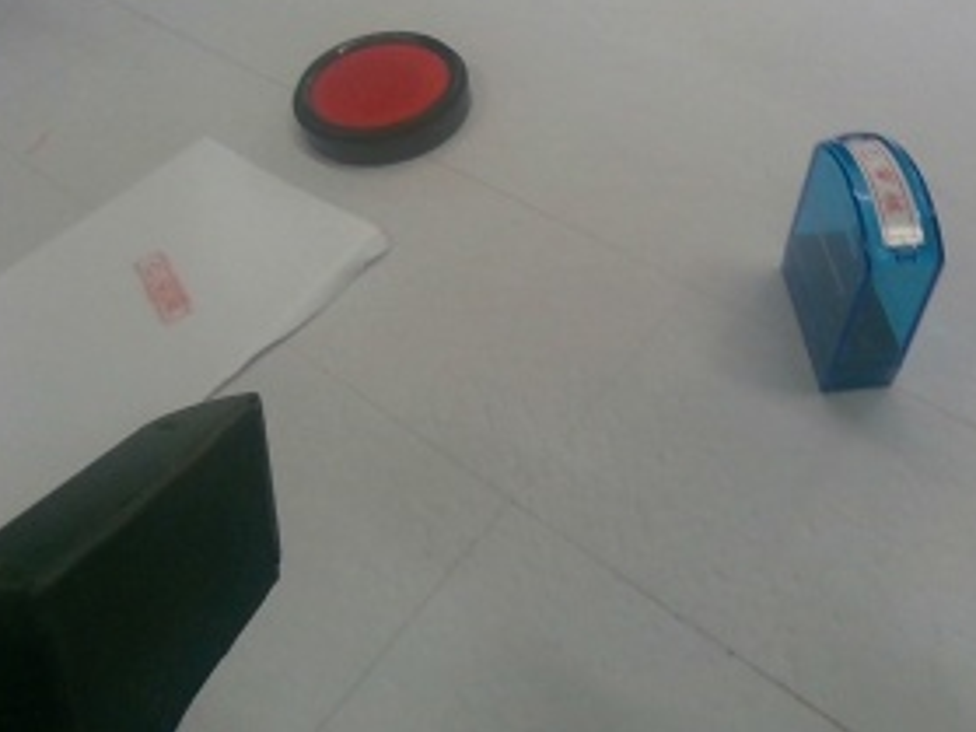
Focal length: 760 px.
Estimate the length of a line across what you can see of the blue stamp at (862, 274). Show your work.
True size ≈ 6.9 cm
Edge pixels: (862, 134), (862, 387)
Size in the image = 387 - 134 = 253 px
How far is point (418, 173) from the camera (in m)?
0.286
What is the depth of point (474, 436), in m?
0.221
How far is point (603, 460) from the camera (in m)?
0.213
